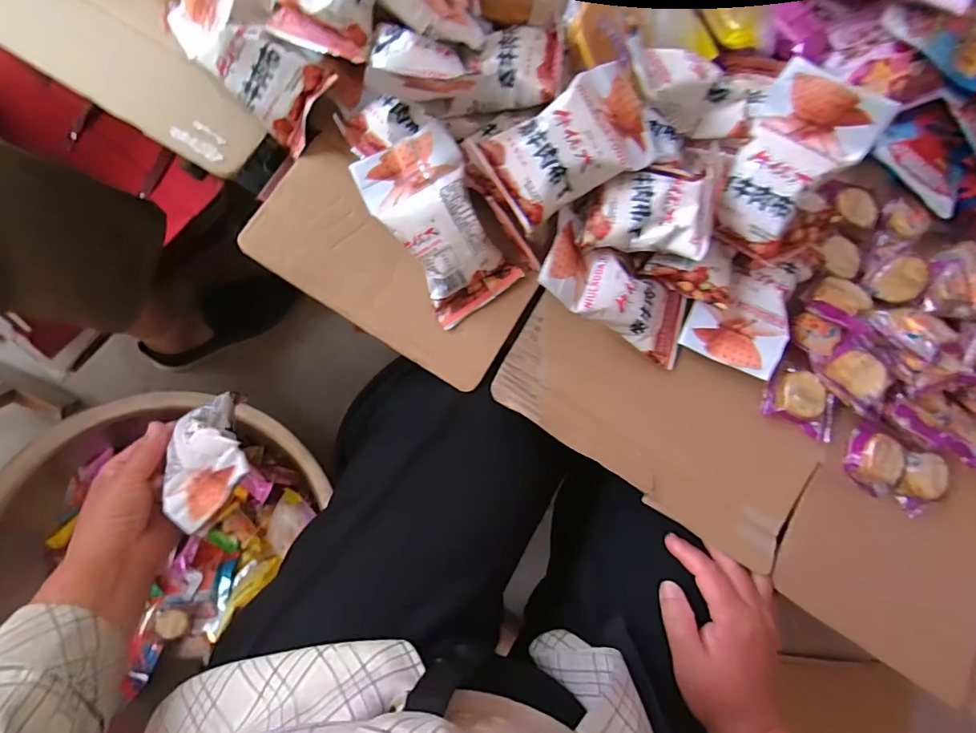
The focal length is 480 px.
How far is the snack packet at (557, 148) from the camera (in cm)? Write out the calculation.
Edges: (470, 165), (631, 74)
True span ≈ 13.2 cm
Span in pixels = √((631 − 470)² + (165 − 74)²) = 185 px
Distance from the camera = focal length × true span ÷ span in pixels = 480 × 13.2 ÷ 185 = 34.2 cm
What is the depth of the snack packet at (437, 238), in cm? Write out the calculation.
Edges: (394, 143), (482, 307)
True span ≈ 14.1 cm
Span in pixels = √((482 − 394)² + (307 − 143)²) = 186 px
Distance from the camera = focal length × true span ÷ span in pixels = 480 × 14.1 ÷ 186 = 36.4 cm
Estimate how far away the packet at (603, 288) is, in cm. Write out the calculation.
Edges: (549, 248), (677, 350)
True span ≈ 12.9 cm
Span in pixels = √((677 − 549)² + (350 − 248)²) = 164 px
Distance from the camera = focal length × true span ÷ span in pixels = 480 × 12.9 ÷ 164 = 37.8 cm
